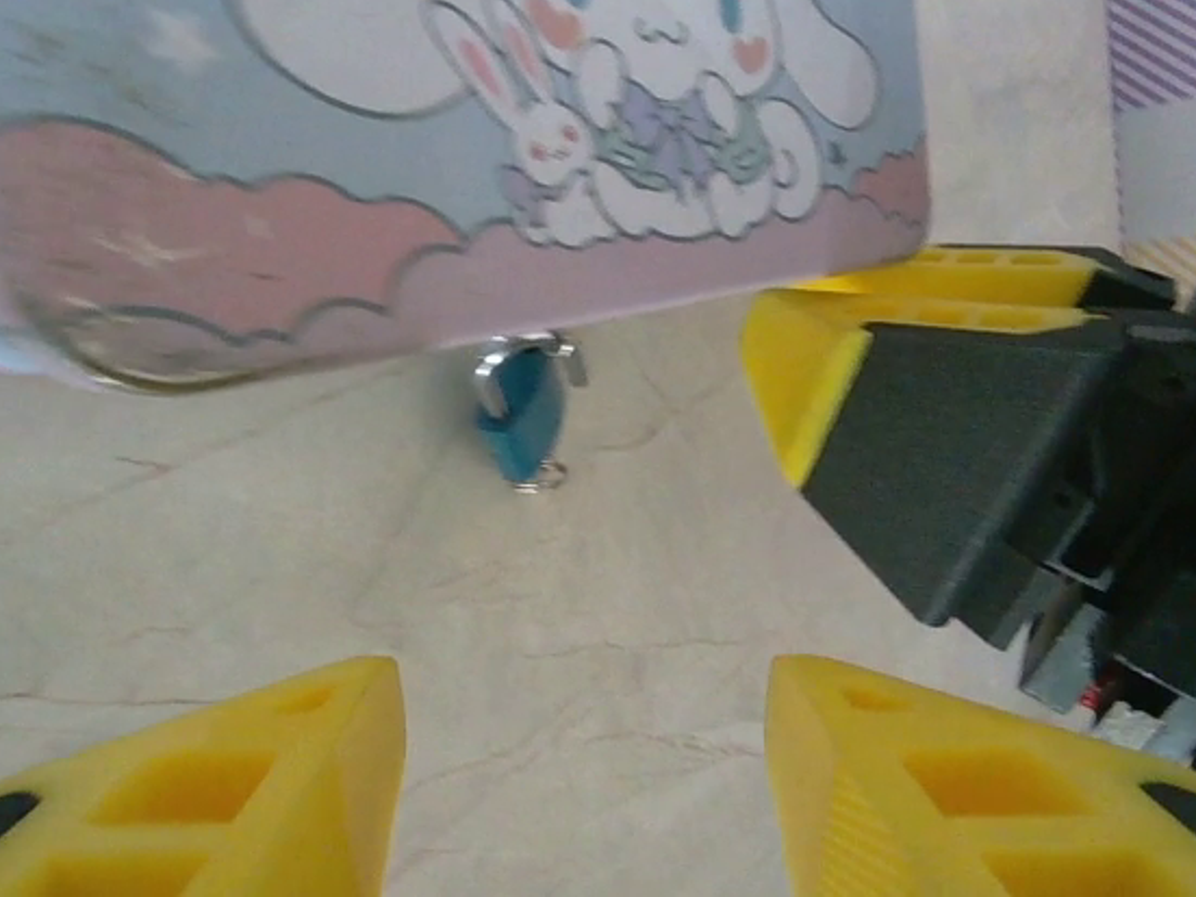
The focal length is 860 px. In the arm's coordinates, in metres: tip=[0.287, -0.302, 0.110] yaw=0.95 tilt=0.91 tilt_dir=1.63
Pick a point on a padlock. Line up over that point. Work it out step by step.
Padlock: pixel (519, 411)
Going straight down, the gripper lands at: (239, 594)
Offset right in the image ≈ 0.053 m
Offset up in the image ≈ 0.034 m
Image right, in the arm's axes = (cos(yaw), sin(yaw)) = (cos(0.95), sin(0.95)) = (0.582, 0.813)
Image up, in the arm's axes = (-sin(yaw), cos(yaw)) = (-0.813, 0.582)
Move = offset right × image right + offset up × image up = 0.053 × (0.582, 0.813) + 0.034 × (-0.813, 0.582) = (0.003, 0.063) m
New position = tip + move = (0.287, -0.302) + (0.003, 0.063) = (0.290, -0.239) m
Distance to move = √(0.003² + 0.063²) = 0.063 m
Lined up to begin with (within 0.02 m)? 0.063 ≥ 0.02, so no
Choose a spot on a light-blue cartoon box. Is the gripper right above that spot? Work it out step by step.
Light-blue cartoon box: pixel (331, 94)
Going straight down, the gripper lands at: (239, 594)
Offset right in the image ≈ -0.024 m (measured in the arm's xy plane; from this camera angle, the point appears right of the landing spot)
Offset up in the image ≈ 0.065 m
Image right, in the arm's axes = (cos(yaw), sin(yaw)) = (cos(0.95), sin(0.95)) = (0.582, 0.813)
Image up, in the arm's axes = (-sin(yaw), cos(yaw)) = (-0.813, 0.582)
Move = offset right × image right + offset up × image up = -0.024 × (0.582, 0.813) + 0.065 × (-0.813, 0.582) = (-0.067, 0.018) m
New position = tip + move = (0.287, -0.302) + (-0.067, 0.018) = (0.220, -0.284) m
Distance to move = √((-0.067)² + 0.018²) = 0.069 m
Lined up (within 0.02 m)? 0.069 ≥ 0.02, so no
